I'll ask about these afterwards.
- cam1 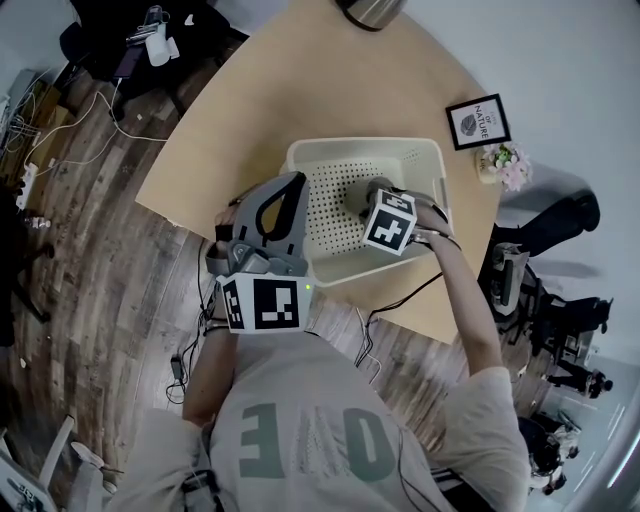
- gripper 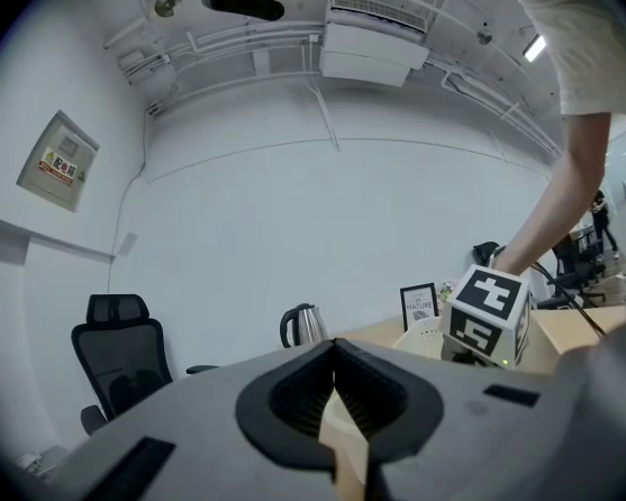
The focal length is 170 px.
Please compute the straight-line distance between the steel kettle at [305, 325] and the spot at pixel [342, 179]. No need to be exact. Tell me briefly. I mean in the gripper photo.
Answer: They're about 0.97 m apart.
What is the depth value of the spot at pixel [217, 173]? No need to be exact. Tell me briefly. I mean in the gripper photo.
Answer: That's 1.12 m.
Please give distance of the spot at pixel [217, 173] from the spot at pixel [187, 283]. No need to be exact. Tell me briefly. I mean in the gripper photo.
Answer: Close to 0.80 m.
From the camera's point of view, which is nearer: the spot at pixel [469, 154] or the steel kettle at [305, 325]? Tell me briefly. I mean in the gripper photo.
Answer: Looks like the steel kettle at [305, 325].
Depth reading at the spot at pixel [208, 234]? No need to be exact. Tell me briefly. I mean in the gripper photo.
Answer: The spot at pixel [208, 234] sits about 1.02 m away.
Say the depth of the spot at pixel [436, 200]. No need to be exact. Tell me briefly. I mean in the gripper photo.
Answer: Around 1.13 m.
